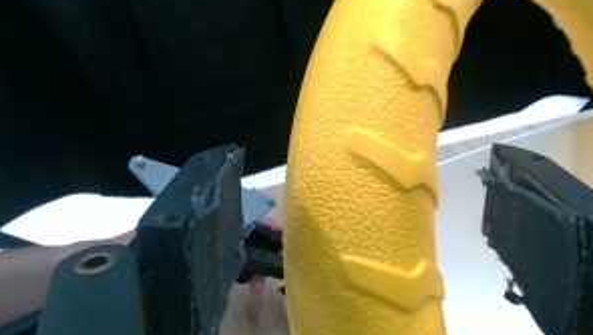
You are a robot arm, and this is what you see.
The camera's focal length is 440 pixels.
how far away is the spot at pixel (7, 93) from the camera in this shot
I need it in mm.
1213 mm.
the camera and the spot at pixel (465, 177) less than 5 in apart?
No.
